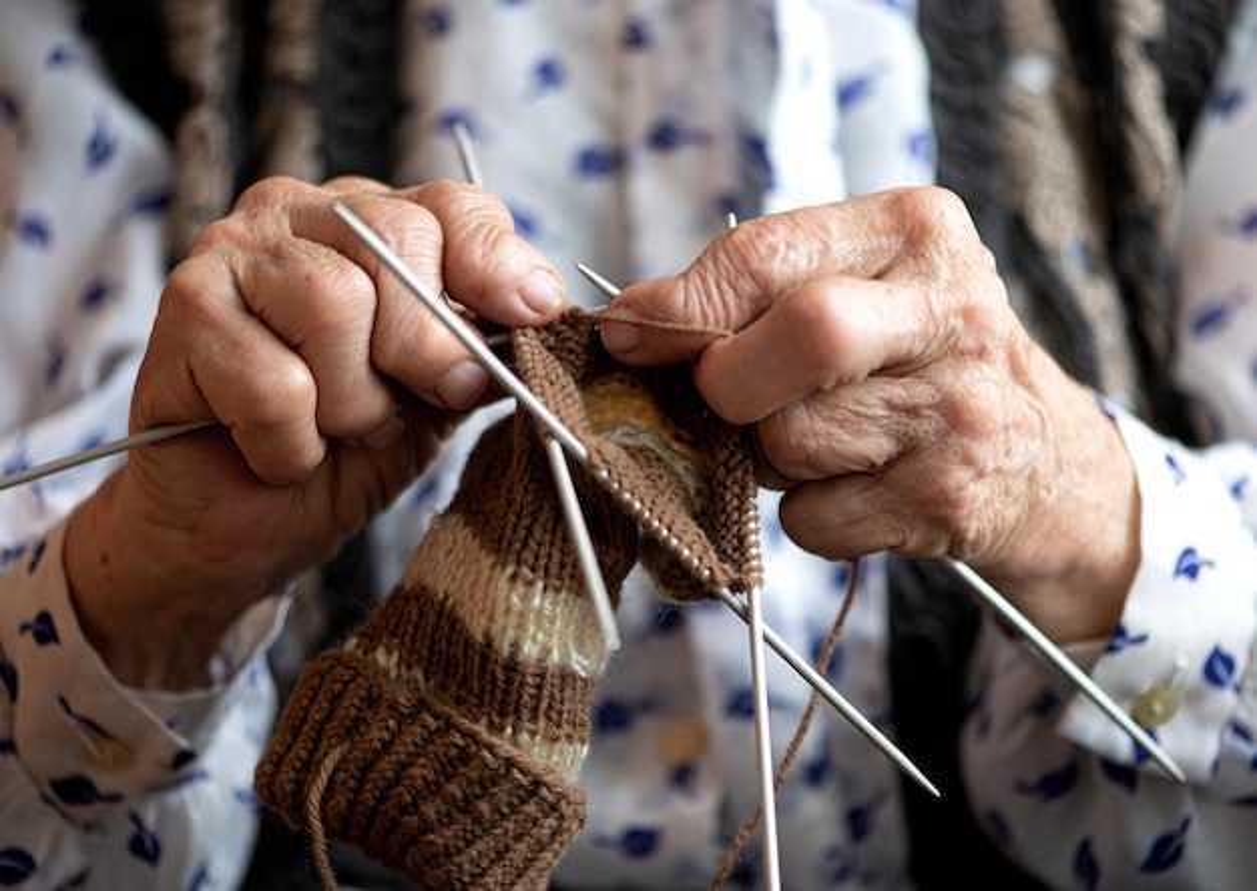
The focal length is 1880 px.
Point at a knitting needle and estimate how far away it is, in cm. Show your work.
Position in the image: (583, 458)
Endpoints: (336, 211), (932, 789)
Size in the image = sqrt((932 - 336)^2 + (789 - 211)^2) = 830 px
Physical size ≈ 17.7 cm
Depth = focal length * physical size / size in the image = 1880 * 17.7 / 830 = 40.1 cm
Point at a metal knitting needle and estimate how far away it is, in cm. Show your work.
Position in the image: (1029, 633)
Endpoints: (577, 265), (1185, 777)
Size in the image = sqrt((1185 - 577)^2 + (777 - 265)^2) = 795 px
Physical size ≈ 19.4 cm
Depth = focal length * physical size / size in the image = 1880 * 19.4 / 795 = 45.9 cm
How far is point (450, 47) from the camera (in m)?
0.589
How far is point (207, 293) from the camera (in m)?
0.440
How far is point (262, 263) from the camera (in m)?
0.443
